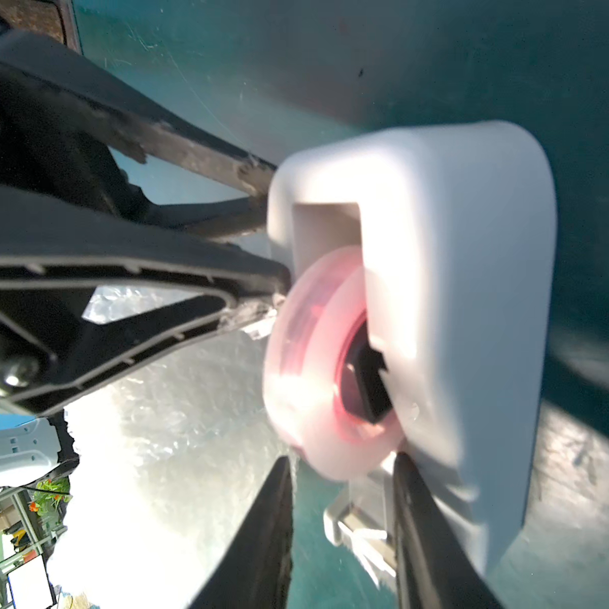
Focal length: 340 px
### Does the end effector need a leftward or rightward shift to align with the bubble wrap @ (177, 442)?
It's left for the bubble wrap @ (177, 442).

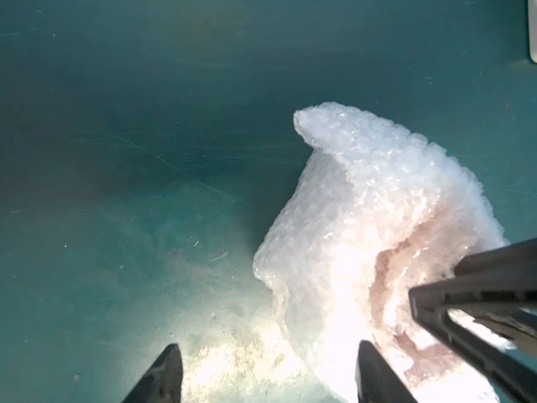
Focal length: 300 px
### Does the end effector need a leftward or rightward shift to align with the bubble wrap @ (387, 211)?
It's right for the bubble wrap @ (387, 211).

